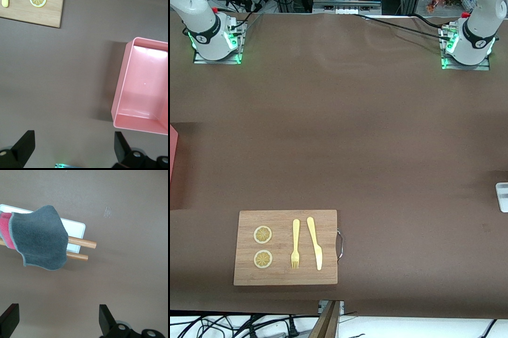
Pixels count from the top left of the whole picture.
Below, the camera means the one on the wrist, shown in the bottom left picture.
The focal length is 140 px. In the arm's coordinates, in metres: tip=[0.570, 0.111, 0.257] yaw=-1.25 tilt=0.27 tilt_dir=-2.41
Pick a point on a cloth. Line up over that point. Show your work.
Cloth: at (41, 238)
Spot straight below the gripper: (55, 260)
Gap right in the image ≈ -0.026 m
Gap up in the image ≈ 0.059 m
Image right, in the arm's axes = (cos(yaw), sin(yaw)) = (cos(-1.25), sin(-1.25)) = (0.315, -0.949)
Image up, in the arm's axes = (-sin(yaw), cos(yaw)) = (0.949, 0.315)
Move = gap right · image right + gap up · image up = -0.026 · (0.315, -0.949) + 0.059 · (0.949, 0.315) = (0.048, 0.043) m
New position = tip + move = (0.570, 0.111) + (0.048, 0.043) = (0.618, 0.154) m
Distance to move = √(0.048² + 0.043²) = 0.064 m
Lined up already (within 0.02 m)? 0.064 ≥ 0.02, so no
